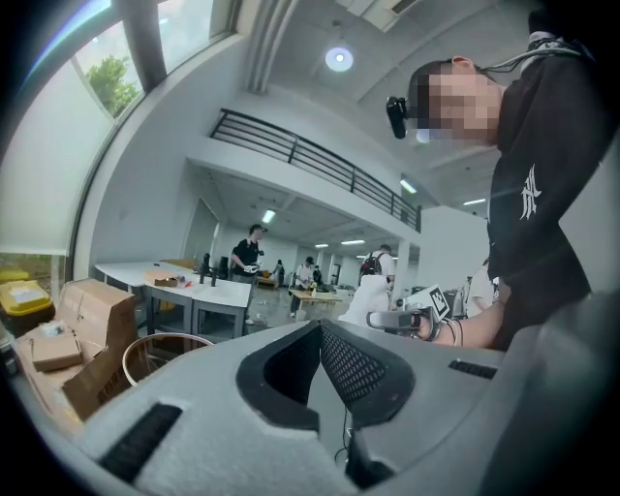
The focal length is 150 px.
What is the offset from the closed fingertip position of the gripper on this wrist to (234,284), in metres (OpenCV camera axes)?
(-0.859, 0.336, 1.334)

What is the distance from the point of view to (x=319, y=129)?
2872 millimetres

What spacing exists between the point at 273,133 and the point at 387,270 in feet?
10.41

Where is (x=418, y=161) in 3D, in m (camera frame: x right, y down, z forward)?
(3.416, -2.841, 3.771)

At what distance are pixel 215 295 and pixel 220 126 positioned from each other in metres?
2.97

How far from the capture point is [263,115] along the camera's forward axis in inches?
92.22

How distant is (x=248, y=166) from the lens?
2.07 metres

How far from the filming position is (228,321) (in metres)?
1.22

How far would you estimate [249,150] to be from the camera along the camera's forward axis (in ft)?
6.70

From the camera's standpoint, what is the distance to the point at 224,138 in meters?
2.03

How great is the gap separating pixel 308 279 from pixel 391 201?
126.00 inches

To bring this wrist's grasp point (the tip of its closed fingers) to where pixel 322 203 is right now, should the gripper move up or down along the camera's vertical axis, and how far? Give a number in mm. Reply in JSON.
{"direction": "up", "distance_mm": 906}

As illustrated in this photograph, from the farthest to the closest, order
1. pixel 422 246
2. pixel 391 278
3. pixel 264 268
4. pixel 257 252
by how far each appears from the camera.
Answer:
pixel 264 268
pixel 422 246
pixel 257 252
pixel 391 278

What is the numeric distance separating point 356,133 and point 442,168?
3.16 metres

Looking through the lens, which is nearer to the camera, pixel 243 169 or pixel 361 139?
pixel 243 169

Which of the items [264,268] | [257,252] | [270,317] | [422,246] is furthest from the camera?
[264,268]

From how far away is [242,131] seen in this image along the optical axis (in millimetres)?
2142

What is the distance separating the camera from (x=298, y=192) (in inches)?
96.86

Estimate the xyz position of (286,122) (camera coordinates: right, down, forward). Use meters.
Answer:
(-0.596, -2.698, 2.550)

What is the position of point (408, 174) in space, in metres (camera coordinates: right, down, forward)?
(3.211, -2.508, 4.202)

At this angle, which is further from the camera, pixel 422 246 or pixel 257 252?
pixel 422 246

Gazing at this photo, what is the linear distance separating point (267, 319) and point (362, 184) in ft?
12.91

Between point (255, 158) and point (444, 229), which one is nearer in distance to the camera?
point (255, 158)

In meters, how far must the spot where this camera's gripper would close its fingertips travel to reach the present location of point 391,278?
2.06

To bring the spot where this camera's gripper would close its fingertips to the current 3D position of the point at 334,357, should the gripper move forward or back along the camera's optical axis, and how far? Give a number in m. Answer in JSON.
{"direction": "back", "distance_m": 0.024}

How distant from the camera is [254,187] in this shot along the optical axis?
3.00 metres

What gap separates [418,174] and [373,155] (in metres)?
2.00
